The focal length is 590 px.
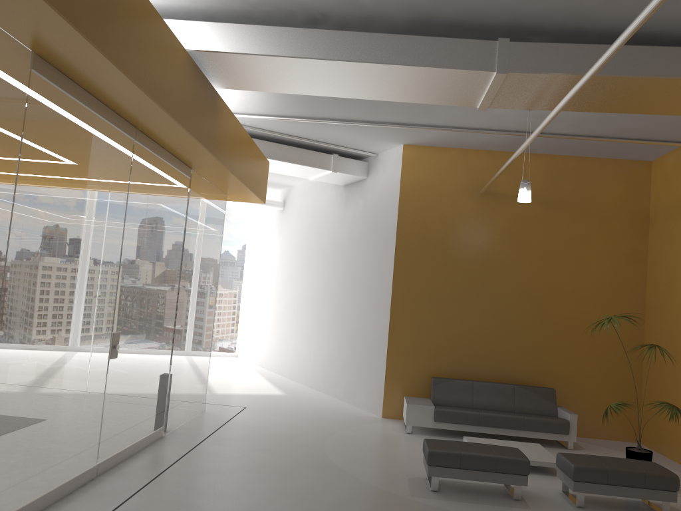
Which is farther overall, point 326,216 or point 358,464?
point 326,216

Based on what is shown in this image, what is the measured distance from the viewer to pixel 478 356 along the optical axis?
948 centimetres

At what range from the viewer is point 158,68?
15.9ft

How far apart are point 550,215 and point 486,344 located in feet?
7.68

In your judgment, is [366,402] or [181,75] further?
[366,402]

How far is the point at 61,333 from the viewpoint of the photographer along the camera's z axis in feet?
15.2

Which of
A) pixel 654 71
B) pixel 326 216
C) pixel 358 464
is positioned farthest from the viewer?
pixel 326 216

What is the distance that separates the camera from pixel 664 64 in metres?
5.33

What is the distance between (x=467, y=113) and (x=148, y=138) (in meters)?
4.29

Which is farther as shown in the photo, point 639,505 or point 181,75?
point 639,505

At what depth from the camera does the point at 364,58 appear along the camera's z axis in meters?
5.50

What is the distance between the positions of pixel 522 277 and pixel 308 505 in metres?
5.75

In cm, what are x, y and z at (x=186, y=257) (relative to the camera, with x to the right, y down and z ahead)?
(-194, 3, 744)

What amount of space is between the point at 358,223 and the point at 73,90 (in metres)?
6.95

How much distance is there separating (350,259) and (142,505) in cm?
682

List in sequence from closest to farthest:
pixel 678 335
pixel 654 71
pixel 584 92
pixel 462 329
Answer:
pixel 654 71 → pixel 584 92 → pixel 678 335 → pixel 462 329

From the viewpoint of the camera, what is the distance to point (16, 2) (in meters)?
3.27

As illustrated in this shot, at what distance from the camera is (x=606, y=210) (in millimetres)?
9565

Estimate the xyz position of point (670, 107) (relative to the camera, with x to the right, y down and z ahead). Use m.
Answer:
(3.38, -1.52, 6.04)

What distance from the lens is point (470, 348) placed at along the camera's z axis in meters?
9.51

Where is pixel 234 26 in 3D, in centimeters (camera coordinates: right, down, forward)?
(-101, -217, 561)

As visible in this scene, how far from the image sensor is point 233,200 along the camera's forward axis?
31.5ft

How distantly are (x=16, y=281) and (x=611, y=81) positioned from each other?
525 cm
